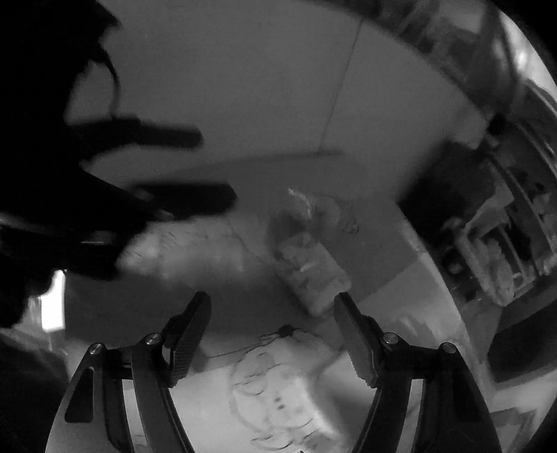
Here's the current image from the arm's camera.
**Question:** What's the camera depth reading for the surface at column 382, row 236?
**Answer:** 268mm

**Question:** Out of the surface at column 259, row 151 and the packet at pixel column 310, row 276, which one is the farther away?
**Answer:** the surface at column 259, row 151

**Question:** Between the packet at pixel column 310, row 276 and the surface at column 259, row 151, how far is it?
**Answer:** 215mm

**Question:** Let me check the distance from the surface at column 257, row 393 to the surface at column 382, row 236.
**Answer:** 243mm

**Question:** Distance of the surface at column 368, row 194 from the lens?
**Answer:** 315mm

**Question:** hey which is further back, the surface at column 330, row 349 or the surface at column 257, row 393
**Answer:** the surface at column 330, row 349

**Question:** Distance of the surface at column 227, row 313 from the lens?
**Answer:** 183mm

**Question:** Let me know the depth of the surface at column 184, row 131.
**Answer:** 141mm

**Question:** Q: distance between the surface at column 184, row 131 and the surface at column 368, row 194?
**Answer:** 280mm

